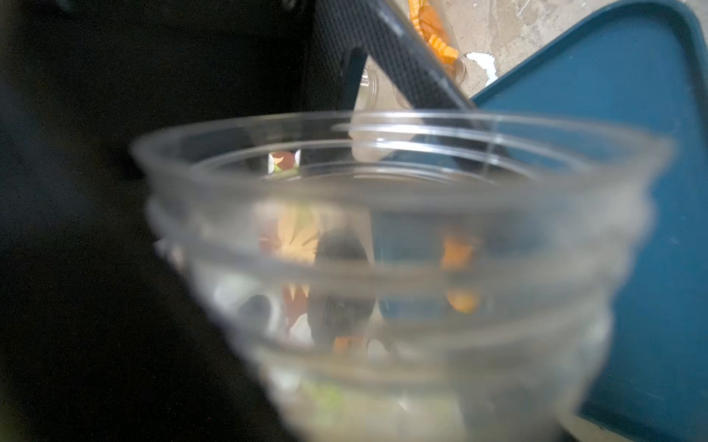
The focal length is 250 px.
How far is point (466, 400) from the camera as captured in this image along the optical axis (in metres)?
0.074

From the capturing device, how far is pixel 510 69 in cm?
18.2

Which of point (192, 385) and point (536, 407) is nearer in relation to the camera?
point (192, 385)

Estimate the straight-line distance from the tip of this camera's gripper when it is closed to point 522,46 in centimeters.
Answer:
23.5

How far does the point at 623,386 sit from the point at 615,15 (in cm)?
19.6

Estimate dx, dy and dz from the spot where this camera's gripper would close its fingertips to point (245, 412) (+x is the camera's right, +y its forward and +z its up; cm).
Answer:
(-2.5, -3.8, 0.9)

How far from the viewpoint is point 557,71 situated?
0.543ft

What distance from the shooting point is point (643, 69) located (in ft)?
0.431

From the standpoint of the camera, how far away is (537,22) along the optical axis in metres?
0.178

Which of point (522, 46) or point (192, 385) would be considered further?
point (522, 46)

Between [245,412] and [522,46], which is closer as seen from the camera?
[245,412]

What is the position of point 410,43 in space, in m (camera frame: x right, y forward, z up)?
(0.016, 0.070, 0.047)

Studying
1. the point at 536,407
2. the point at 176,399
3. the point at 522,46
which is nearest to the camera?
the point at 176,399

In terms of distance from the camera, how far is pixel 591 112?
15.1 centimetres

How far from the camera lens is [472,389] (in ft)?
0.244

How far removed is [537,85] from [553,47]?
23mm

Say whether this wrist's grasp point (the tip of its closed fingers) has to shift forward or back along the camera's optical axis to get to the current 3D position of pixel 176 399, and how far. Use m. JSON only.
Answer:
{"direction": "back", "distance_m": 0.044}

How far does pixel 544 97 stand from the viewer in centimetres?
17.3

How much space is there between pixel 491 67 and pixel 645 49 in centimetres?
9.4

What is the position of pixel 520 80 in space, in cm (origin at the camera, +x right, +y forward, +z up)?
(12.6, 18.5, 9.7)

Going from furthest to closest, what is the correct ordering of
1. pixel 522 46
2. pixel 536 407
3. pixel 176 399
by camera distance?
pixel 522 46 → pixel 536 407 → pixel 176 399

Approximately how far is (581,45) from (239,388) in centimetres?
23.8

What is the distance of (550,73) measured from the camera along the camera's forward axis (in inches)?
6.67

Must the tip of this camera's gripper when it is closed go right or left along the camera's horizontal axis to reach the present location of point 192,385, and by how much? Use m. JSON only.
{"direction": "left", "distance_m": 0.035}

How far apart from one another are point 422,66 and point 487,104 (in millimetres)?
175

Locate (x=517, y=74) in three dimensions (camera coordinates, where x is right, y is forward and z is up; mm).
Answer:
(122, 182, 99)
